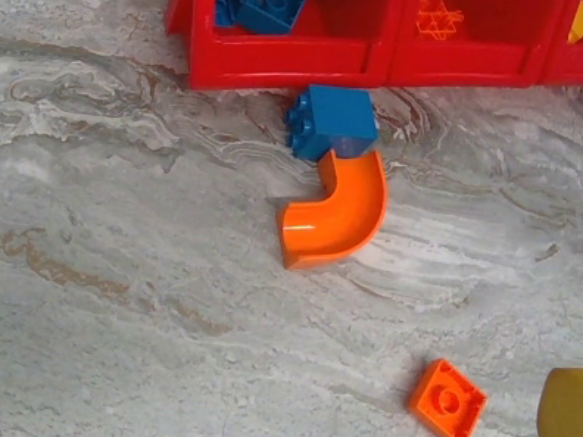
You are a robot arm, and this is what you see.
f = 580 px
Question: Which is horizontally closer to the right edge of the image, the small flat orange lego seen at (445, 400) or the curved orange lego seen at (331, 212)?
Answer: The small flat orange lego.

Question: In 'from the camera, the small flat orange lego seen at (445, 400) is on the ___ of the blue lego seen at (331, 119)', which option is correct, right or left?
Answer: Right.

